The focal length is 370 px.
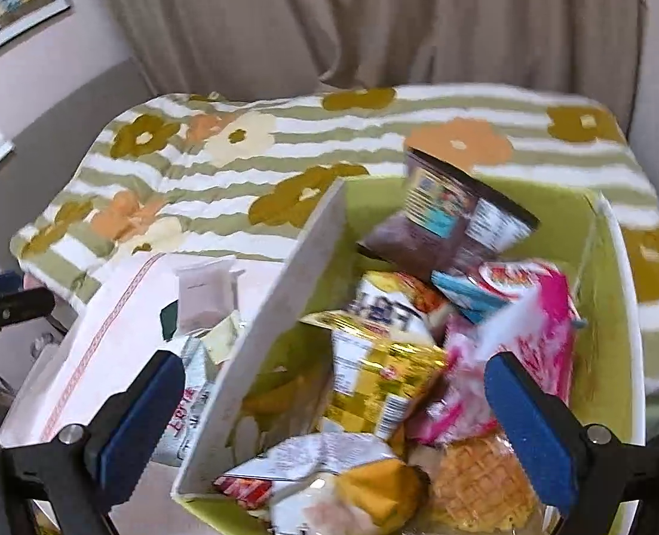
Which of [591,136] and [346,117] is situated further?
[346,117]

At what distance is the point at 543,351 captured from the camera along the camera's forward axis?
0.695 ft

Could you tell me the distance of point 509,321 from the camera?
0.690 ft

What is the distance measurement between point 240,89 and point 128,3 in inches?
30.56

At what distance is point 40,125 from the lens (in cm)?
107.0

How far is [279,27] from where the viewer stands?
126.0cm

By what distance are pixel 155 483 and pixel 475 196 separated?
410 mm

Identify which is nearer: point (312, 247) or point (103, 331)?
point (312, 247)

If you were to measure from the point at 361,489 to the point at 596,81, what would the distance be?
4.779 ft

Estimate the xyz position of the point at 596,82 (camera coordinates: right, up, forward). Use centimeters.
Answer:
(97.3, 66.1, 93.9)

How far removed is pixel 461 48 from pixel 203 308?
1.266m

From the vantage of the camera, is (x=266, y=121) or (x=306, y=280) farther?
(x=266, y=121)

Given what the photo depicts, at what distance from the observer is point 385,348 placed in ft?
0.837

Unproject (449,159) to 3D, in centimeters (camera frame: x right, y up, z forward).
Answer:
(30.0, 26.7, 85.1)

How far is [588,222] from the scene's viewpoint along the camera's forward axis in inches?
10.66

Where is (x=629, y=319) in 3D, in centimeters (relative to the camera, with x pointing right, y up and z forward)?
(19.7, -3.6, 18.0)

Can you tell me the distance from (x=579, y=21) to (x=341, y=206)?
127.0cm

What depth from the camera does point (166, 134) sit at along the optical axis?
1286mm

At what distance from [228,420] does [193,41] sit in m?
1.796

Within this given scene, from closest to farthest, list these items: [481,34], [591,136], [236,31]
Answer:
[591,136] → [481,34] → [236,31]

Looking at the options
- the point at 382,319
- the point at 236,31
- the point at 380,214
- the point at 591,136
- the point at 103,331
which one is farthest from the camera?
the point at 236,31

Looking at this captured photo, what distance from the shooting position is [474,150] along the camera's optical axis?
853 mm

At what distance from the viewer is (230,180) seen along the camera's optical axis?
102.6 cm
